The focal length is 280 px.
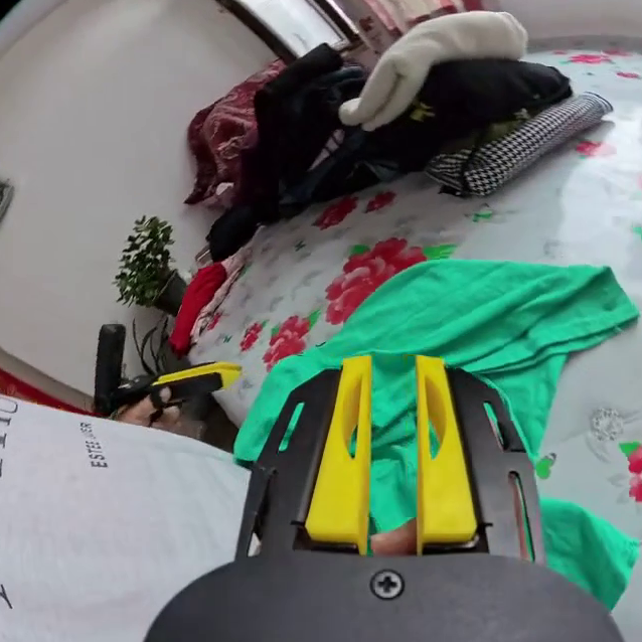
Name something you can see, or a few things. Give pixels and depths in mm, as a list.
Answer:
- plant (144, 261): 1298 mm
- green t-shirt (496, 317): 277 mm

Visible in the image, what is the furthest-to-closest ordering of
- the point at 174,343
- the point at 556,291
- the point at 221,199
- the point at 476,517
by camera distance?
1. the point at 221,199
2. the point at 174,343
3. the point at 556,291
4. the point at 476,517

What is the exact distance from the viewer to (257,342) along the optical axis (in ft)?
2.256

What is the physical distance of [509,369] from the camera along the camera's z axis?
0.825ft

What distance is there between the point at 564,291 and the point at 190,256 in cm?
190.2

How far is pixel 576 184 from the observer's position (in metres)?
0.317

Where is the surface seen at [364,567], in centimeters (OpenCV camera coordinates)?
(0.6, 4.6, 4.0)

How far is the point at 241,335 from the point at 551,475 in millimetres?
748

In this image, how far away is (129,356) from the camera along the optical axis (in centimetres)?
151.7

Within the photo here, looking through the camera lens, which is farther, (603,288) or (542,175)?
(542,175)

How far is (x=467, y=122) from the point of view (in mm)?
401

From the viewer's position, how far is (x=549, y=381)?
0.214 meters

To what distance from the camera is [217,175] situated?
1591 mm

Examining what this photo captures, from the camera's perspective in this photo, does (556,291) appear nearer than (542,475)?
No

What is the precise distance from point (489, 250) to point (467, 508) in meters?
0.407

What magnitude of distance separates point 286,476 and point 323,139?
2.610ft

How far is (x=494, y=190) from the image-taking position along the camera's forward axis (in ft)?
1.378

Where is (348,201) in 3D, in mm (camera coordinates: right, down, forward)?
(70, -350, 800)
